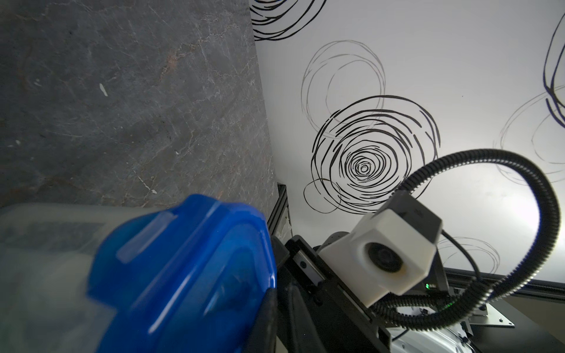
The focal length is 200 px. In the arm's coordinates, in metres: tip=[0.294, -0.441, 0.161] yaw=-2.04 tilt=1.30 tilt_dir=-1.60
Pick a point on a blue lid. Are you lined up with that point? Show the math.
Blue lid: at (184, 275)
Going straight down, the gripper lands at: (75, 251)
Error right in the picture ~ -0.039 m, ignoring height (the point only appears right of the landing spot because of the viewpoint)
Error up in the picture ~ 0.023 m, ignoring height (the point only appears below the landing spot because of the viewpoint)
Picture right, in the arm's axes = (cos(yaw), sin(yaw)) = (cos(-2.04), sin(-2.04)) = (-0.452, -0.892)
Picture up, in the arm's axes = (-sin(yaw), cos(yaw)) = (0.892, -0.452)
Move = error right * picture right + error up * picture up = -0.039 * (-0.452, -0.892) + 0.023 * (0.892, -0.452) = (0.038, 0.024) m
Target = tip + move = (0.294, -0.441) + (0.038, 0.024) = (0.332, -0.417) m
Distance to move = sqrt(0.038**2 + 0.024**2) = 0.045 m
Lined up (within 0.02 m)? 0.045 >= 0.02, so no
